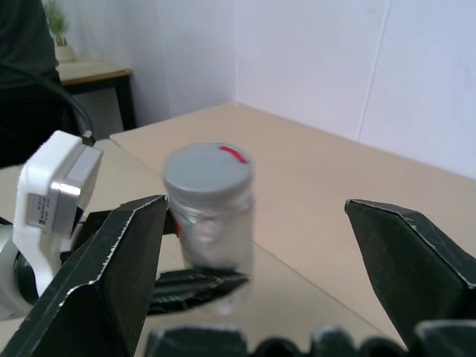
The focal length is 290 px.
The length of the jar is about 7 centimeters.
The breadth of the jar is about 4 centimeters.
